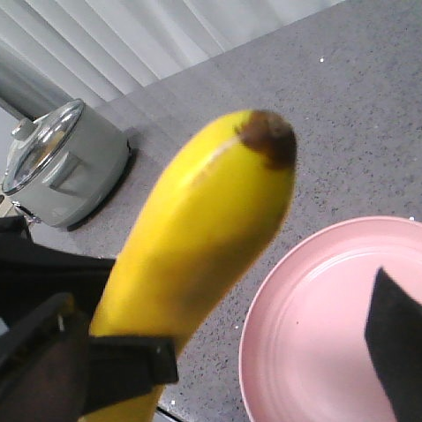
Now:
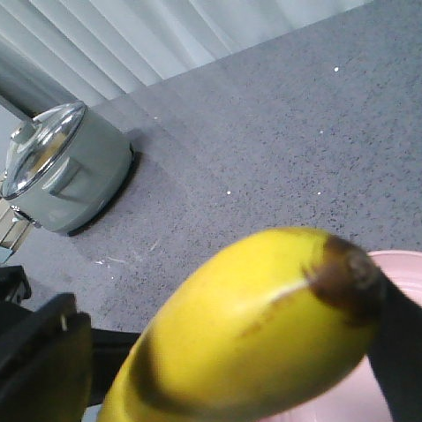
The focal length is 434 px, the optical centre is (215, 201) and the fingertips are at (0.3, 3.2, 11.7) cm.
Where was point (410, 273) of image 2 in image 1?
[383, 237]
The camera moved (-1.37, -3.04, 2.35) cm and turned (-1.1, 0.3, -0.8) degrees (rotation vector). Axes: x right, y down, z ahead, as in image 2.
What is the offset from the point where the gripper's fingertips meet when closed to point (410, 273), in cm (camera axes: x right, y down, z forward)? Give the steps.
Same point in image 1: (383, 237)
Lens distortion: small
Without the rotation = (383, 237) rotated by (1.1, -0.3, 0.8) degrees = (380, 231)
Shift in y = 231 - 273 = -42 px
Pixels from centre = 231 - 201 = 30 px
Depth = (focal length · move down - pixels from centre · move ahead) / shift = (434 · (-3.04) - 30 · 2.35) / (-42) = (-1319.36 - 70.5) / (-42) = -1389.86 / (-42) = 33.1 cm
Right of the camera = (x - centre x) · depth / focal length = (410 - 215) · 33.1 / 434 = 14.9 cm
Down from the camera = (y - centre y) · depth / focal length = (273 - 201) · 33.1 / 434 = 5.5 cm
From the fingertips = (right, down, depth) - fingertips = (14.9, 5.5, 33.1) - (0.3, 3.2, 11.7) = (14.6, 2.3, 21.4) cm
If I closed now, would that point be between the fingertips? no
